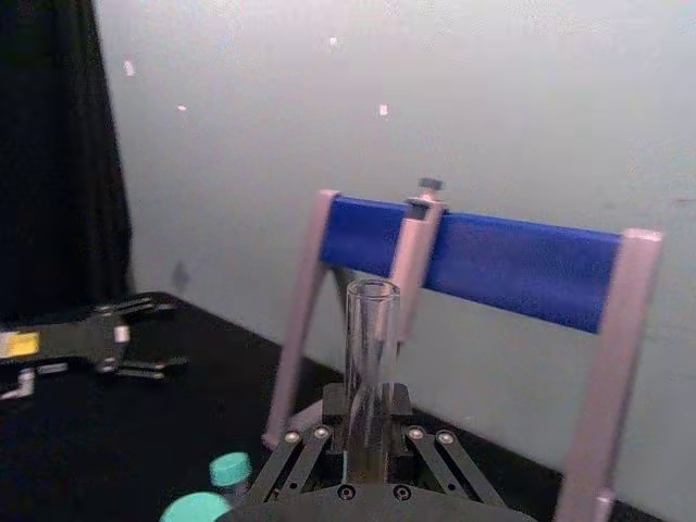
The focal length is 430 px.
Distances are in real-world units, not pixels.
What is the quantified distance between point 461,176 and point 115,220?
2.652 ft

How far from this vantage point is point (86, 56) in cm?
87.7

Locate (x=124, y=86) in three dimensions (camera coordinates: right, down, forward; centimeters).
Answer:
(-45.3, -36.0, 87.2)

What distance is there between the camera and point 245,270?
736 millimetres

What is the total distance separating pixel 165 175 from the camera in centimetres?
83.7

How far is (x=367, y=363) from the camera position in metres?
0.133

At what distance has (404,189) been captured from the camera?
50.6 centimetres

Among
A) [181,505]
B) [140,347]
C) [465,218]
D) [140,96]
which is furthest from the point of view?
[140,96]

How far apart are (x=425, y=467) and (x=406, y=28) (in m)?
0.465

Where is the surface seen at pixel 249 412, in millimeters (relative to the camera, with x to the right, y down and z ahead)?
(-117, 185, 521)

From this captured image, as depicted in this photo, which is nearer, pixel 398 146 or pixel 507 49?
pixel 507 49

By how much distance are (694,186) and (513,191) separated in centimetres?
14.1

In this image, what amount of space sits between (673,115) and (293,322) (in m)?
0.379

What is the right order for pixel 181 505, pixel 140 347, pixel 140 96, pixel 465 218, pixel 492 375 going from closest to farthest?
pixel 181 505 < pixel 465 218 < pixel 492 375 < pixel 140 347 < pixel 140 96

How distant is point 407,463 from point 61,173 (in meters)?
1.027

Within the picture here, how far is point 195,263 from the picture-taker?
2.736 ft

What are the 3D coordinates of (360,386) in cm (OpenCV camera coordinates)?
(0.5, 4.0, 13.5)

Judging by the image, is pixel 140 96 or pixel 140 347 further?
pixel 140 96

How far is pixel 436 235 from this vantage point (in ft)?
1.178

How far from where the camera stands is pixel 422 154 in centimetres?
48.2

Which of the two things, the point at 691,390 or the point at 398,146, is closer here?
the point at 691,390

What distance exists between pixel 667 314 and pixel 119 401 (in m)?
0.595

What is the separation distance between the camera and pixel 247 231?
2.334 ft
